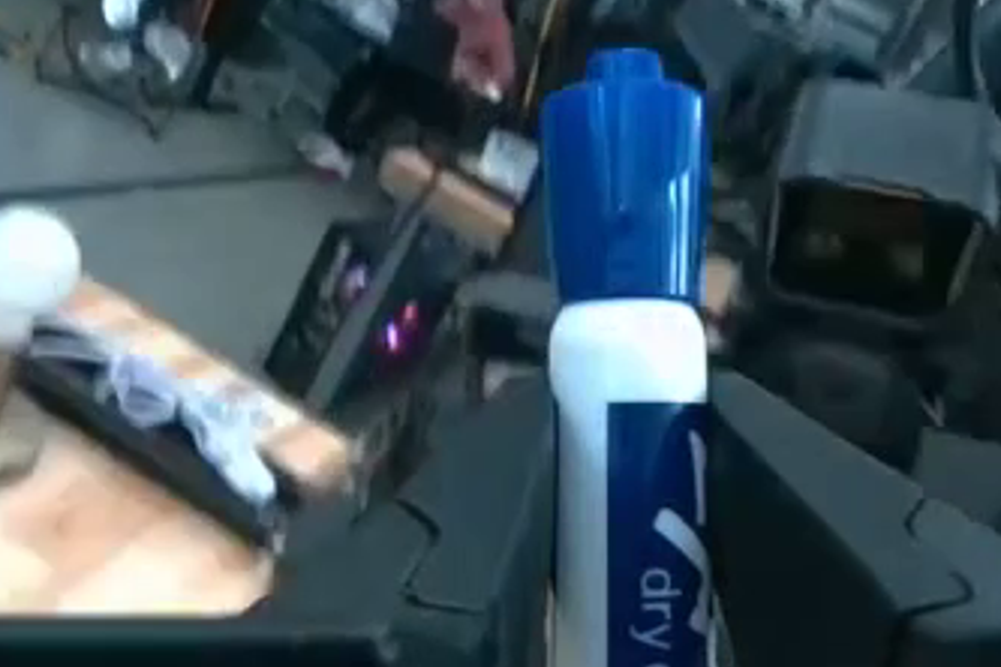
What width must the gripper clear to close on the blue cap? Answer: 17 millimetres.
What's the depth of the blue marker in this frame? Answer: 90 millimetres.
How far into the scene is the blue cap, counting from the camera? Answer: 99 millimetres.
